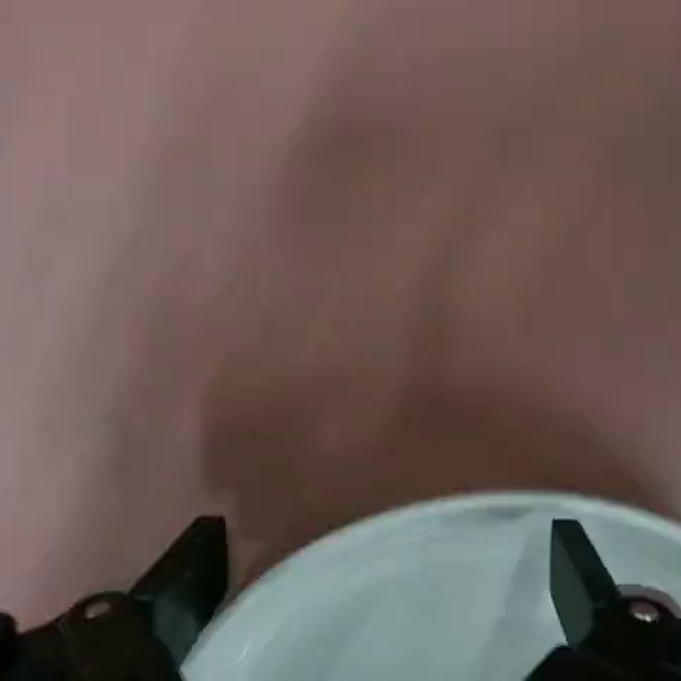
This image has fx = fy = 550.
Prompt: Looking at this frame, how far are the fingertips from the green plate near (x=447, y=609)? Round it.
Response: 3 cm

